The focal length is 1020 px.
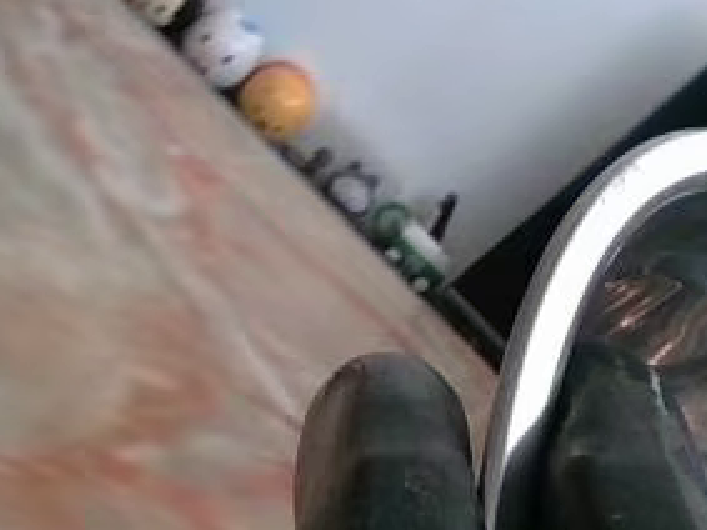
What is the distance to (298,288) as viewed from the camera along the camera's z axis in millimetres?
690

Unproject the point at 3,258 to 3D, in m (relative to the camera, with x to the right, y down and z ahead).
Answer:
(-0.146, -0.002, 0.434)

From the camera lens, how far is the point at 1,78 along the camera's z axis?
0.56 metres

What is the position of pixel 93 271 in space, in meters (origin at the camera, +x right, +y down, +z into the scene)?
(-0.123, 0.004, 0.489)

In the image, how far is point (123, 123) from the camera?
65.5cm

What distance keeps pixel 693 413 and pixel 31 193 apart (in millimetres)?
395

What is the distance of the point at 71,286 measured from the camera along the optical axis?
0.46 meters

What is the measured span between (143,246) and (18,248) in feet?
0.35

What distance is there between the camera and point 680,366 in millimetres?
160

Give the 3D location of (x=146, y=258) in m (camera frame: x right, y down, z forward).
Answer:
(-0.109, -0.003, 0.542)

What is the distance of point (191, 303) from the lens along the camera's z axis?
0.54 metres

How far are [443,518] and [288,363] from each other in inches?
20.46

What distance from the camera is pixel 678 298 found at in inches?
5.98

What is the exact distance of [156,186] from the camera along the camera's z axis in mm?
621

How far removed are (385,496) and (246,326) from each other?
0.51 meters

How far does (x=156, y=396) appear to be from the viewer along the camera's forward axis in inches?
17.66
